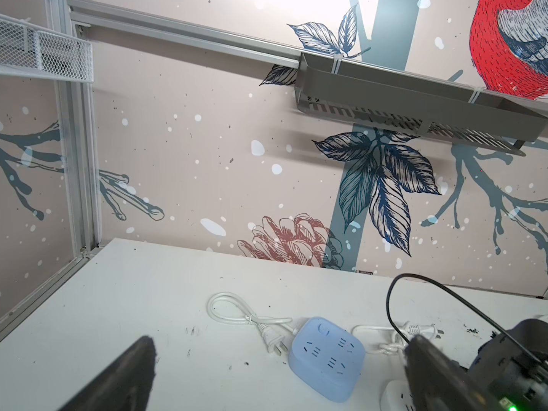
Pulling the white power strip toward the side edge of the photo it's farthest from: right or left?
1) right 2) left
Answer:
2) left
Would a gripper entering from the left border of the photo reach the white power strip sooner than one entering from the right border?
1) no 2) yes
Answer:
1) no
